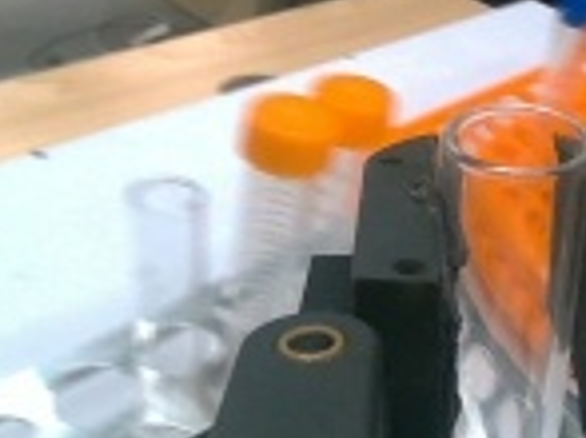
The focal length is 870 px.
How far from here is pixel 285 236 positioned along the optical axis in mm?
203

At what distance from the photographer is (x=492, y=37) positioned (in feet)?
1.856

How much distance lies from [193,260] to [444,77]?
35.0cm

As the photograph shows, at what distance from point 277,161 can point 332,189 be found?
20mm

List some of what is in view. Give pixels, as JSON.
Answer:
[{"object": "open clear glass tube", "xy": [488, 380]}]

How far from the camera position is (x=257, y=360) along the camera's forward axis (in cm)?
7.1

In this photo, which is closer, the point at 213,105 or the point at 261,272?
the point at 261,272

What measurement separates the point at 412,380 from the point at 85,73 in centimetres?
46.2

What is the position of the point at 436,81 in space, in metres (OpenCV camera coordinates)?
(0.086, -0.081, 0.504)

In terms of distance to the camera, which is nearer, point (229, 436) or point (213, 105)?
point (229, 436)

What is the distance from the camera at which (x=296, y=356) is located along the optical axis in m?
0.072

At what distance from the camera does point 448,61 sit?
52.9cm

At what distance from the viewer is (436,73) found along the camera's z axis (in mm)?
514

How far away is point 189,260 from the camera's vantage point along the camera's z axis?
7.60 inches

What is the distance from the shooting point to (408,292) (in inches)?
3.16

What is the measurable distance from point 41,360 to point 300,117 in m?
0.155

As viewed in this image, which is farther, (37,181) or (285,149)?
(37,181)

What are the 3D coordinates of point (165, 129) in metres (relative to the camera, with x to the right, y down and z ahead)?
(-0.060, -0.044, 0.434)
